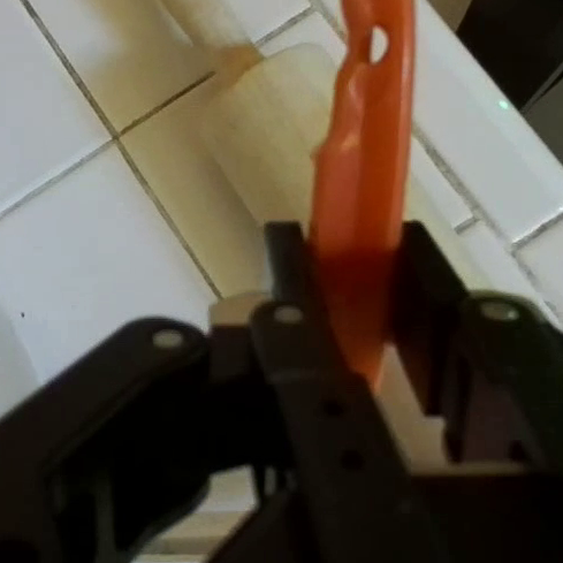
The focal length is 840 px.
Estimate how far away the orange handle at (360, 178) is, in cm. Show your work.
True size ~ 1.7 cm
Edge pixels: (314, 173), (404, 183)
Size in the image = sqrt((404 - 314)**2 + (183 - 173)**2) = 91 px
Depth = focal length * true size / size in the image = 840 * 1.7 / 91 = 15.7 cm
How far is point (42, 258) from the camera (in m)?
0.35
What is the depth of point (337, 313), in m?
0.16
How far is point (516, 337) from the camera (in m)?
0.12
